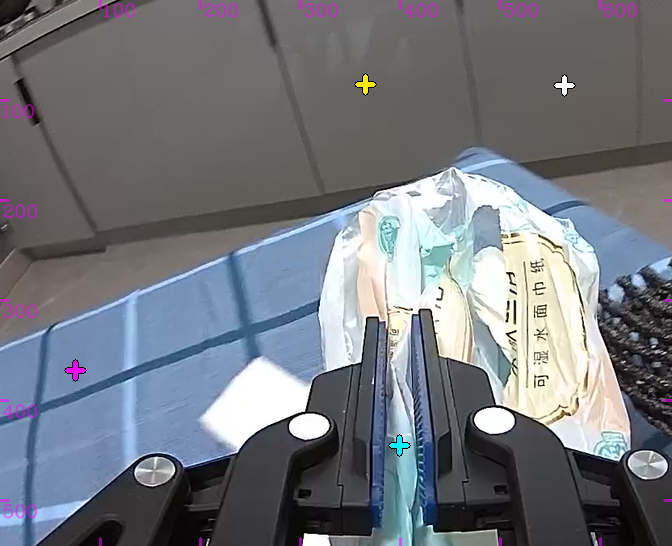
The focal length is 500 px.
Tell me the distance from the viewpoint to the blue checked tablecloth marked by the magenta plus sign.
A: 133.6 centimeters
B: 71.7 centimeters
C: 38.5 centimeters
C
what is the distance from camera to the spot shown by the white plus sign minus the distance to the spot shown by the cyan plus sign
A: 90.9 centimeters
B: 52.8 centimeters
A
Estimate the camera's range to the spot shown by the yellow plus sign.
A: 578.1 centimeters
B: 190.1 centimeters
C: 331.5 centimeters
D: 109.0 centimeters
D
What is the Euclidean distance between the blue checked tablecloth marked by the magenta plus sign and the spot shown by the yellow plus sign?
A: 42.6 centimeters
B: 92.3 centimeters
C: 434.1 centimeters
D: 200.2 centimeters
B
